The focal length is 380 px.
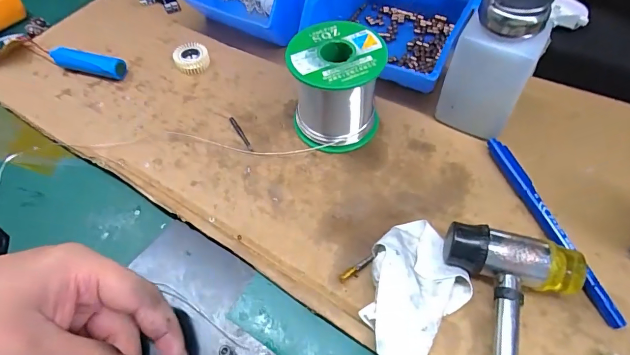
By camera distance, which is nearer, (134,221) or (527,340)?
(527,340)

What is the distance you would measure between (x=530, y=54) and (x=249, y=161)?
0.21 m

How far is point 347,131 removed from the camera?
28.8 centimetres

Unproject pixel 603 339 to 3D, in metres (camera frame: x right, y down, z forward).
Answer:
(0.168, 0.094, 0.222)

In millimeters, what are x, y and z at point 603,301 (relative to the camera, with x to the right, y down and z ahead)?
(172, 74, 227)

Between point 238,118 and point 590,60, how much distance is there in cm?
30.6

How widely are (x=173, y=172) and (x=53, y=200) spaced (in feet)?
0.32

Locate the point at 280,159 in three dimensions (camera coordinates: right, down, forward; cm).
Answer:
(-2.7, -1.4, 29.9)

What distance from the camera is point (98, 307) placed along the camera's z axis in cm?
21.1

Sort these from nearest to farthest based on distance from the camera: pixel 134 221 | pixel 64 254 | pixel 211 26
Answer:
pixel 64 254
pixel 134 221
pixel 211 26

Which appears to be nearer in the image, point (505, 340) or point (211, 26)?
point (505, 340)

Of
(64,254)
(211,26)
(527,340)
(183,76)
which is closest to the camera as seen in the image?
(64,254)

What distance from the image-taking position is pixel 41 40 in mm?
387

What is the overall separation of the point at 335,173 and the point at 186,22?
0.819 feet

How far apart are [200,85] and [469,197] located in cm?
25.1

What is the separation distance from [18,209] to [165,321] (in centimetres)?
18.0

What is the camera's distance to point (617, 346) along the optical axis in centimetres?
21.9

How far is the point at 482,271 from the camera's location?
232 mm

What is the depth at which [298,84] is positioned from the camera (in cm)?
33.8

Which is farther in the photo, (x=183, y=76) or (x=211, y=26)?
(x=211, y=26)

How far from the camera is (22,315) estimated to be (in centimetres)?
17.3

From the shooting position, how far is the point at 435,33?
36.9 cm

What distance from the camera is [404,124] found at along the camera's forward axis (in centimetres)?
31.4
